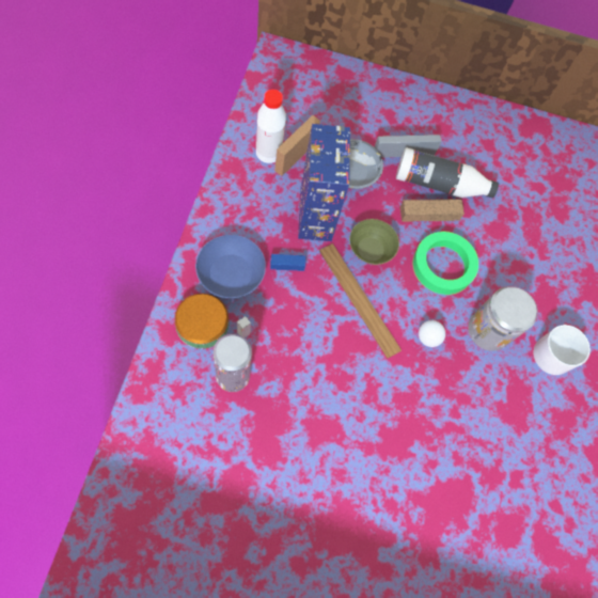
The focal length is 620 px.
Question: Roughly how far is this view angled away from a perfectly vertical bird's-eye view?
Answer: 22 degrees

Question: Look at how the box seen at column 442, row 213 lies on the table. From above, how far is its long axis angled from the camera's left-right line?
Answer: 4 degrees

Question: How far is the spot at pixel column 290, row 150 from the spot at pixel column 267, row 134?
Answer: 0.049 meters

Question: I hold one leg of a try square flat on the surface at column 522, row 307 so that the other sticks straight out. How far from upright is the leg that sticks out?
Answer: 0 degrees

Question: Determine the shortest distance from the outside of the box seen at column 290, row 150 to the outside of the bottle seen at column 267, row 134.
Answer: 0.011 meters

